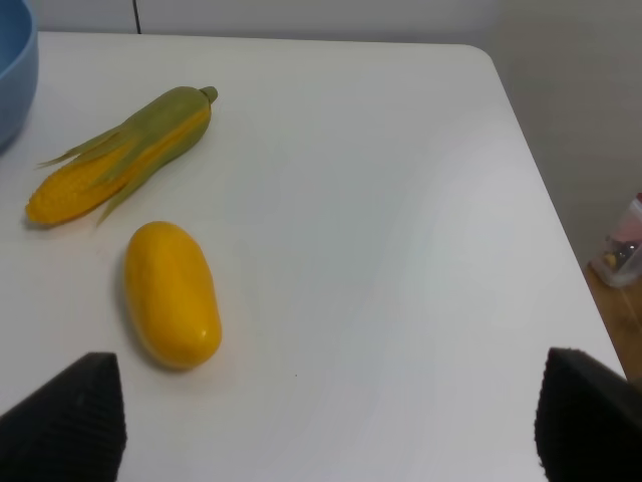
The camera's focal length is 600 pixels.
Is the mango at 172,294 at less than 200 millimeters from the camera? no
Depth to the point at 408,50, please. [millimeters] ~639 millimeters
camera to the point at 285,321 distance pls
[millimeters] ~414 millimeters
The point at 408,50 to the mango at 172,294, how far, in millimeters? ~396 millimeters
